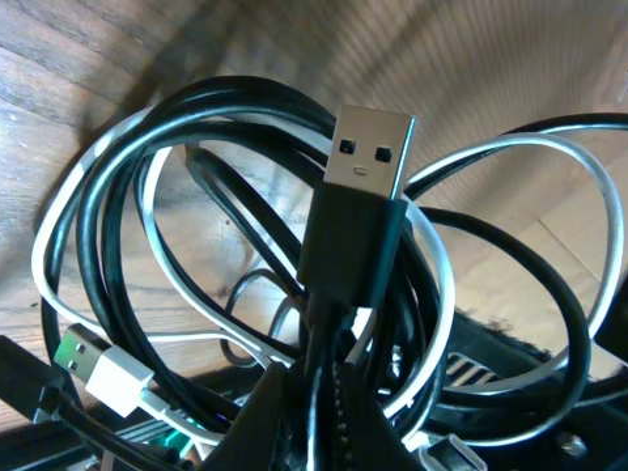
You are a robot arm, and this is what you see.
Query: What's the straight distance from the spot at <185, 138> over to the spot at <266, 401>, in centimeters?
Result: 7.2
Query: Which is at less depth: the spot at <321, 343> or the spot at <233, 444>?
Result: spot at <233, 444>
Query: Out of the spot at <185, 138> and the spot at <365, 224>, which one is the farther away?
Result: spot at <185, 138>
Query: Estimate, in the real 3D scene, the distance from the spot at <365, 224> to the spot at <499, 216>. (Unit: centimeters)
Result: 55.3
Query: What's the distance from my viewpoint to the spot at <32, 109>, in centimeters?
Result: 9.5
